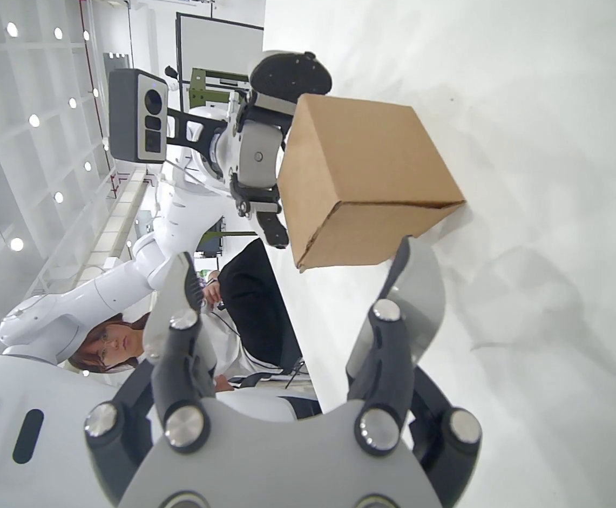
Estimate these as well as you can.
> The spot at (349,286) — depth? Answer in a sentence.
The depth is 28.2 centimetres.
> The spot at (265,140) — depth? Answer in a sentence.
The depth is 22.3 centimetres.
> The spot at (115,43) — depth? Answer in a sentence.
The depth is 465.9 centimetres.
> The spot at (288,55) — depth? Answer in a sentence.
The depth is 15.7 centimetres.
